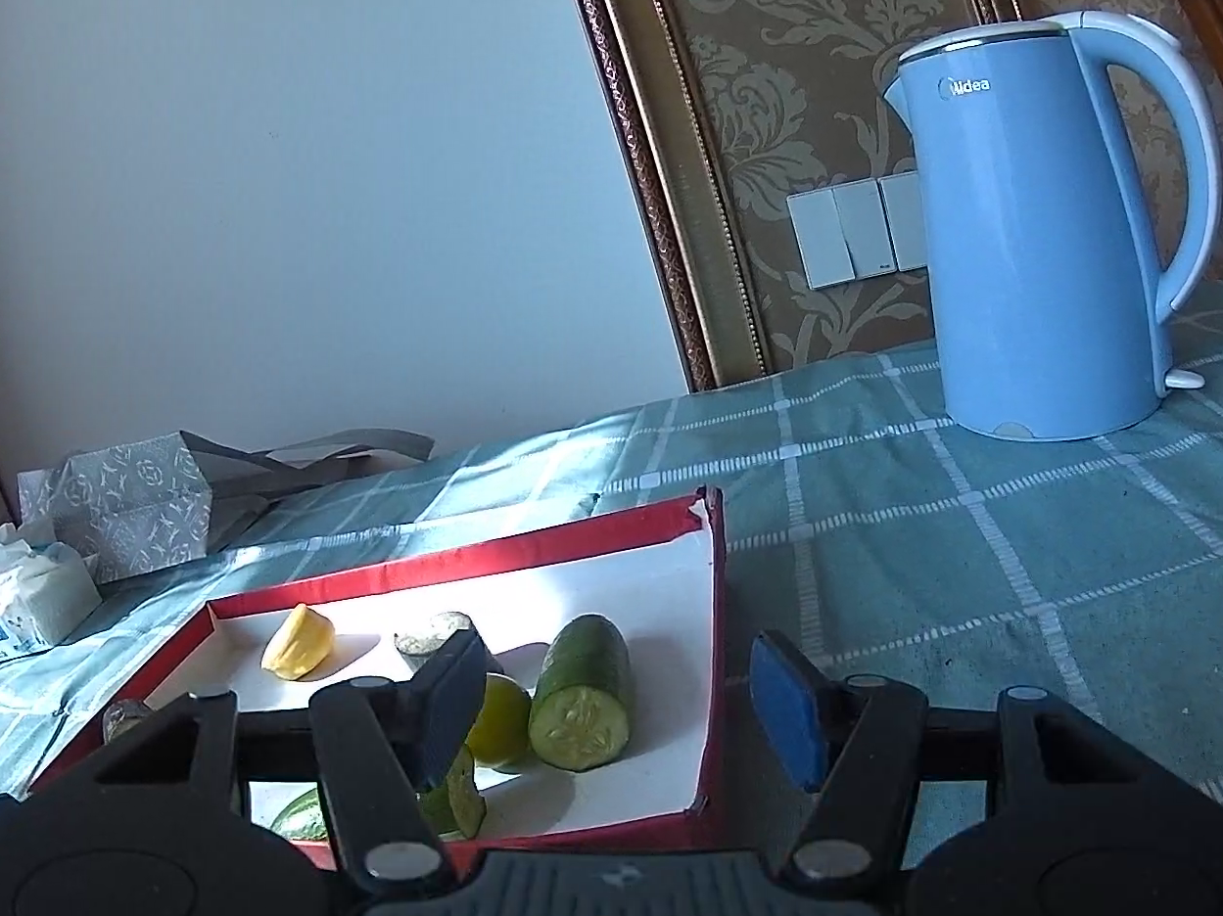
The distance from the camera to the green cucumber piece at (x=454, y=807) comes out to 206mm.
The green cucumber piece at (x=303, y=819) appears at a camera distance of 197mm.
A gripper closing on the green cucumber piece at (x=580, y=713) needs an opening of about 32mm.
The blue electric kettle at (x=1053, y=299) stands 218mm high.
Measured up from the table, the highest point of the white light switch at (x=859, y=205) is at 136mm.
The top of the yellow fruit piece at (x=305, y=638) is 32mm above the table.
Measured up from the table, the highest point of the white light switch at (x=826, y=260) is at 136mm.
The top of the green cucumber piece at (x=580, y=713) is 34mm above the table.
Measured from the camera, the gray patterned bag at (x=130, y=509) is 589mm away.
